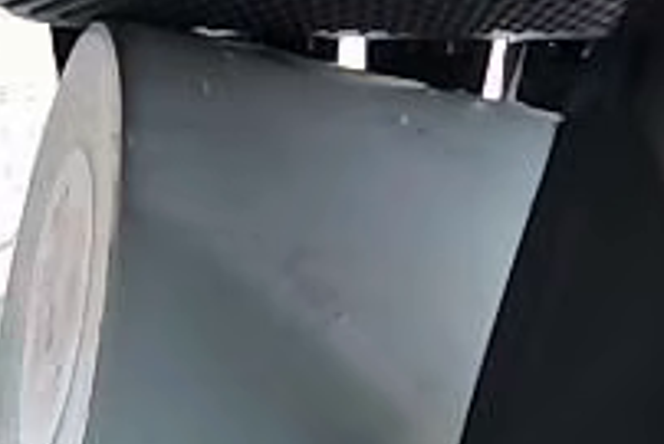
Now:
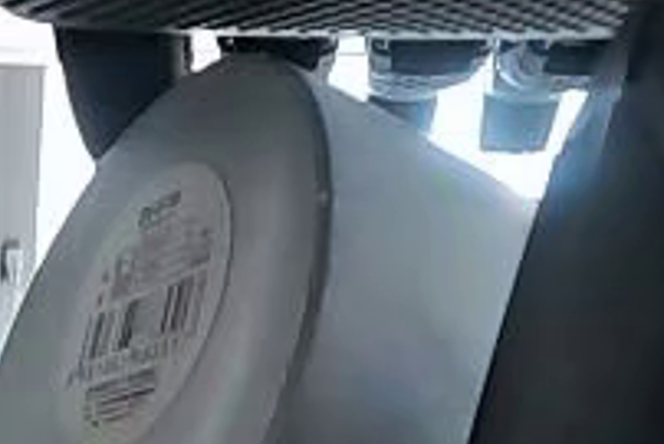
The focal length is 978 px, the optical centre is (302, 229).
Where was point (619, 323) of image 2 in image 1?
on the gripper
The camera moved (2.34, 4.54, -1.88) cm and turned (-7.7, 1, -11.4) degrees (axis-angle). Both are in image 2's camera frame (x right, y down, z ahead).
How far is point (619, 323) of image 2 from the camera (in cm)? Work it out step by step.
Same point in image 1: it moves with the camera, so can't triangulate
Depth ~ 5.5 cm
